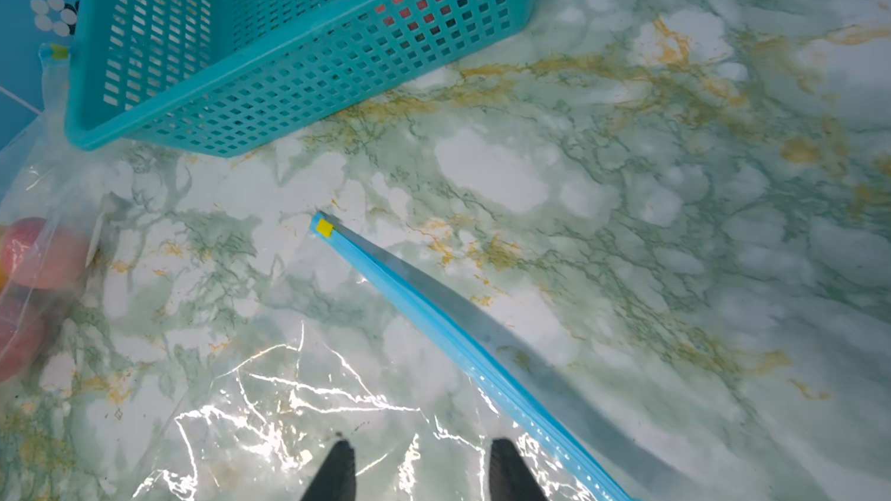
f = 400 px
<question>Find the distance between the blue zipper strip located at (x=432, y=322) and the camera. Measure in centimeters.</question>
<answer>24.0cm</answer>
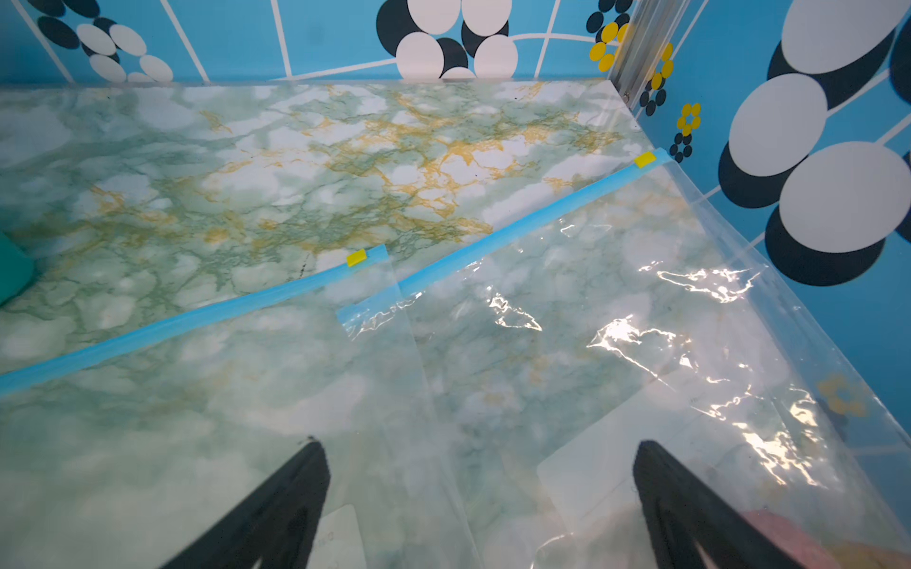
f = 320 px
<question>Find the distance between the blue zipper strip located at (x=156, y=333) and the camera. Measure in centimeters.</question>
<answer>19.8cm</answer>
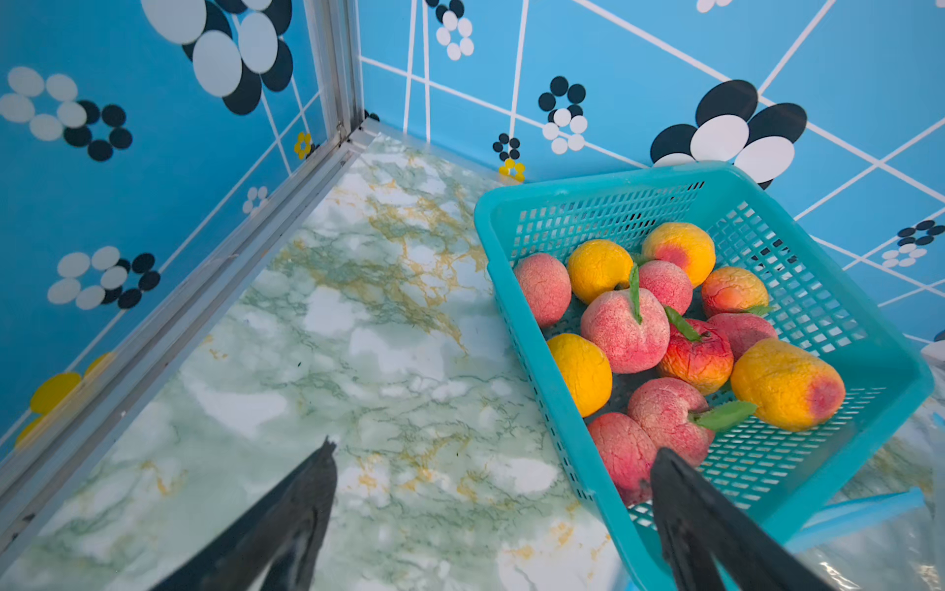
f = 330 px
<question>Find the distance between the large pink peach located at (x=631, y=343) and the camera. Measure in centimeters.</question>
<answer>27.7cm</answer>
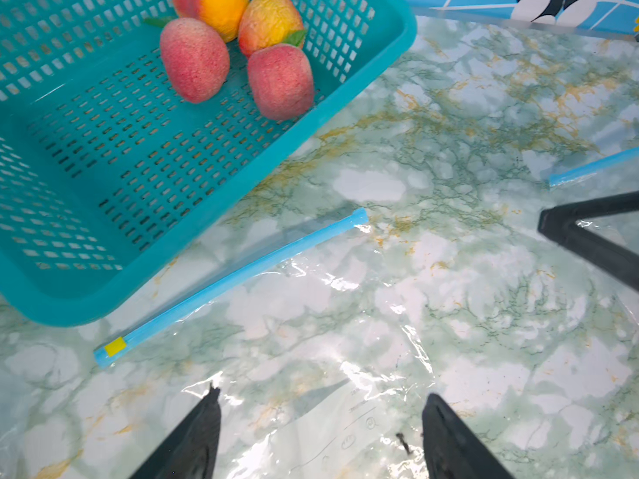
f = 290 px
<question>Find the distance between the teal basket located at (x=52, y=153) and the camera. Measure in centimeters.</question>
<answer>27.9cm</answer>
